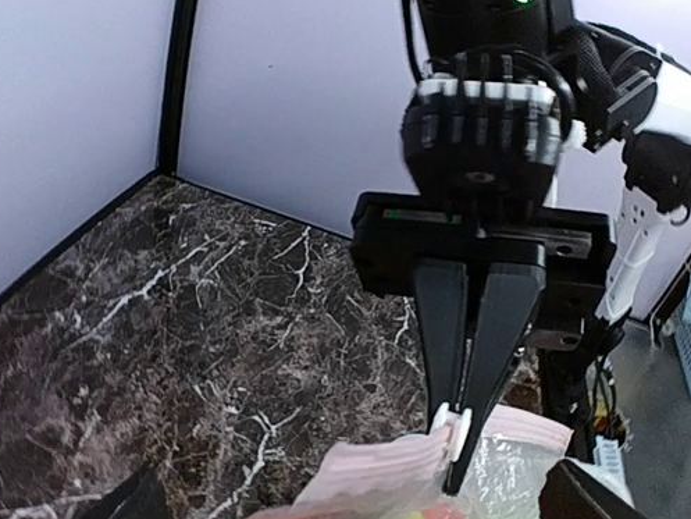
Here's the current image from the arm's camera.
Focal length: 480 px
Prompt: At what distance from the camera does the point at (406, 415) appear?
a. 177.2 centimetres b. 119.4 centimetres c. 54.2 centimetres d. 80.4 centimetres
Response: c

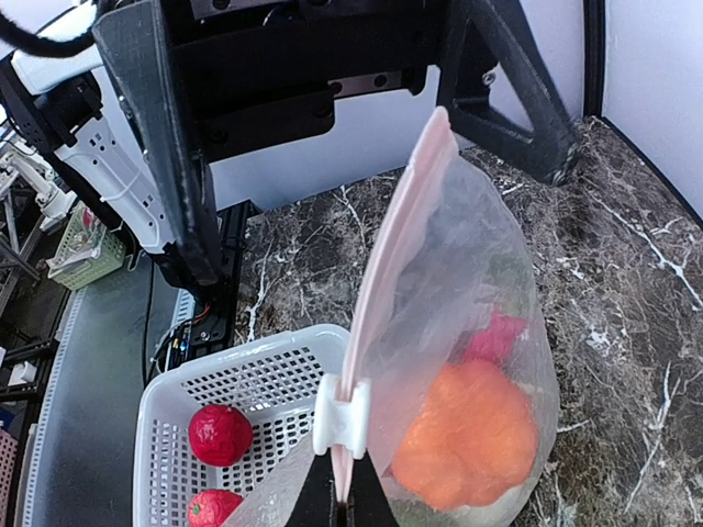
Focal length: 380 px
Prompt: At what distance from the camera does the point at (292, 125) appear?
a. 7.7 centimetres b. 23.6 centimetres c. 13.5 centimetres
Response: c

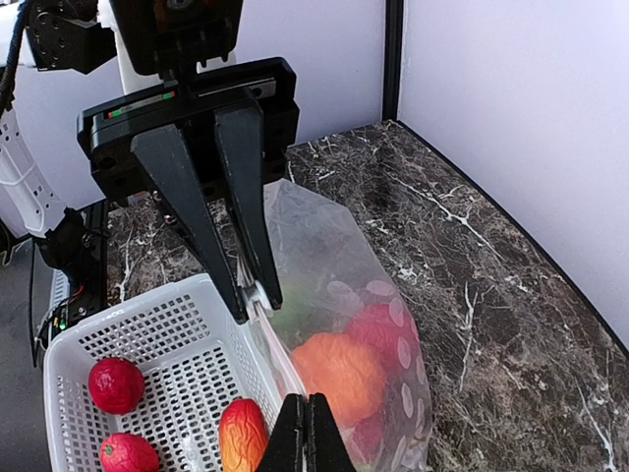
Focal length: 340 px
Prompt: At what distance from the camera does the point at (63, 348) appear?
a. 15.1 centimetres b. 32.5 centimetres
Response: b

